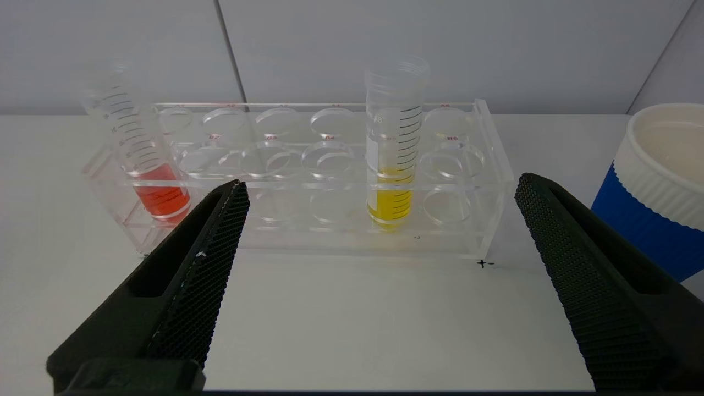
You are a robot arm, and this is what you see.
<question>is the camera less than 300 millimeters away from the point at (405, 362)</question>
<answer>yes</answer>
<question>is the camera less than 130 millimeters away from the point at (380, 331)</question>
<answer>no</answer>
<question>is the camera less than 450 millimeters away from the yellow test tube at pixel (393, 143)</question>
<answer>yes</answer>
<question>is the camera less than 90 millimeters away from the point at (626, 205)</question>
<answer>no</answer>
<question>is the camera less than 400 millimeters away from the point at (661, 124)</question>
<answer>yes</answer>
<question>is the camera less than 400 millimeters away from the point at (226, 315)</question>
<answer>yes</answer>
